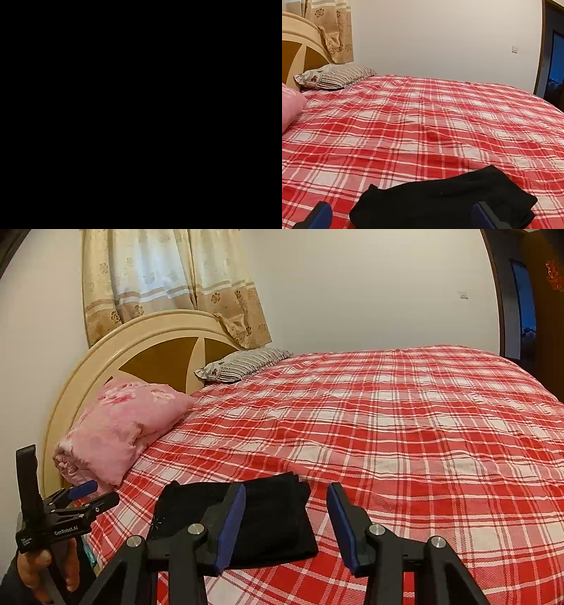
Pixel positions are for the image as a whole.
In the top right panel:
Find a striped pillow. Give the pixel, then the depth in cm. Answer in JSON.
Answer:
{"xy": [335, 78], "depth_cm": 100.5}

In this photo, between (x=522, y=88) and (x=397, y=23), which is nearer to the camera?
(x=397, y=23)

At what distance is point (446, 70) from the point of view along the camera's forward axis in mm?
2251

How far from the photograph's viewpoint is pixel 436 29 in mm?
2077

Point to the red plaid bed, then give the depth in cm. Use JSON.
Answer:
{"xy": [436, 129], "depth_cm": 57.5}

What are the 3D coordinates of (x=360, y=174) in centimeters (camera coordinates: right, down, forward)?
(-13.0, 12.1, 34.2)

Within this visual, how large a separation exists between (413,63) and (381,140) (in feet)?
6.14

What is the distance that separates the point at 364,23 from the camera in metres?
2.00

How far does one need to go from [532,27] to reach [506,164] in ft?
8.36

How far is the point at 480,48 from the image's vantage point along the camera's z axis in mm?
2174

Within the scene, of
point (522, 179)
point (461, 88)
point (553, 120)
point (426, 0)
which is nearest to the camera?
point (522, 179)

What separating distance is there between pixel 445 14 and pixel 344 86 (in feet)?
5.52

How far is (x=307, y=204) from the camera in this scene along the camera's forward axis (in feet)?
0.80

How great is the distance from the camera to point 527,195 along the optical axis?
0.27 m

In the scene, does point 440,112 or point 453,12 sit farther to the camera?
point 453,12

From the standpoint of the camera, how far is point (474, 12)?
201.1 centimetres

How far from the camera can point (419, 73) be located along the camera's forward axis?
2254mm

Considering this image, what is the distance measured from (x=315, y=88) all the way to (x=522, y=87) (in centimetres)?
252.0

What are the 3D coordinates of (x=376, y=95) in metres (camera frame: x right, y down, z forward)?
(-0.221, -0.097, 0.863)
